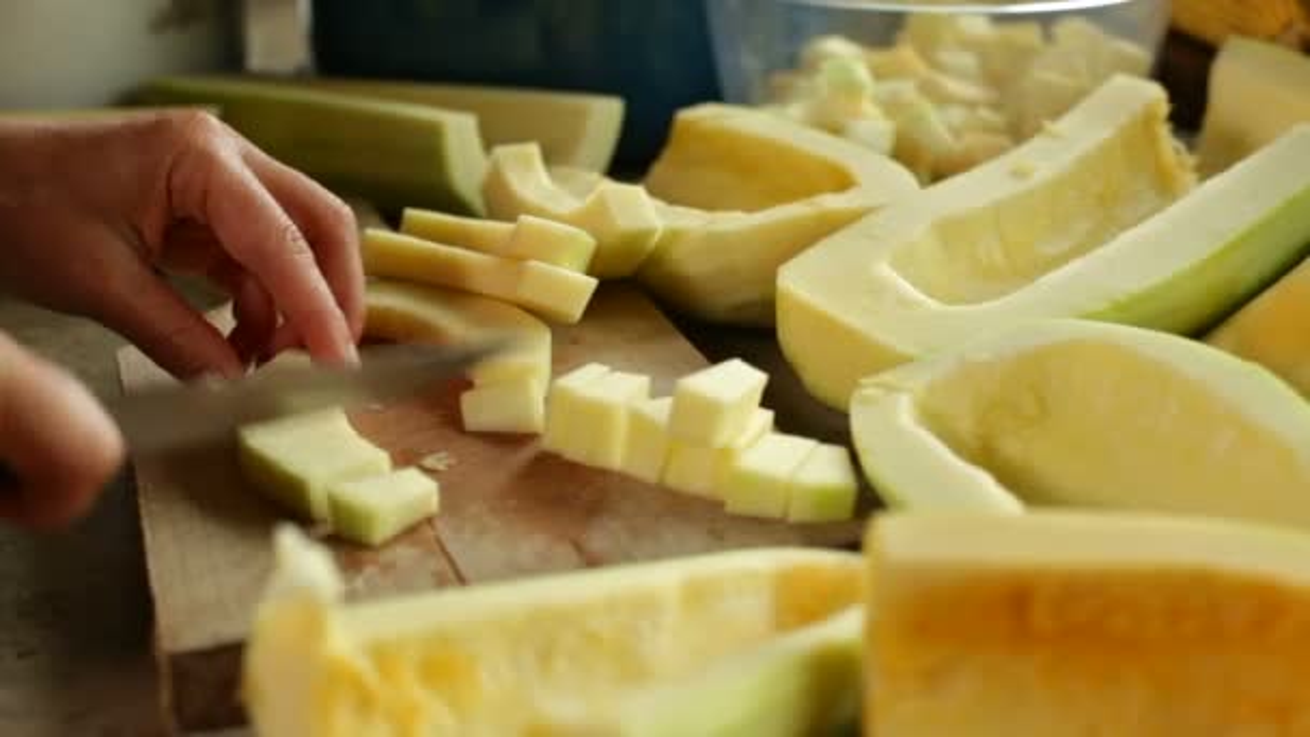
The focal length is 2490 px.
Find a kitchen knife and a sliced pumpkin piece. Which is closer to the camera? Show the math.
Kitchen knife: at (281, 393), depth ≈ 90.1 cm
Sliced pumpkin piece: at (1037, 244), depth ≈ 113.0 cm
Comparison: 90.1 < 113.0
Answer: kitchen knife
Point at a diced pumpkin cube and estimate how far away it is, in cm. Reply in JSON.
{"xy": [382, 505], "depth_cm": 91.6}
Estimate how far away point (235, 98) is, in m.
1.309
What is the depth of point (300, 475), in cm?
93.0
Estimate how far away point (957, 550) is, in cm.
75.6
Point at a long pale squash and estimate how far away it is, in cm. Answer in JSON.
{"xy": [350, 141], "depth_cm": 127.3}
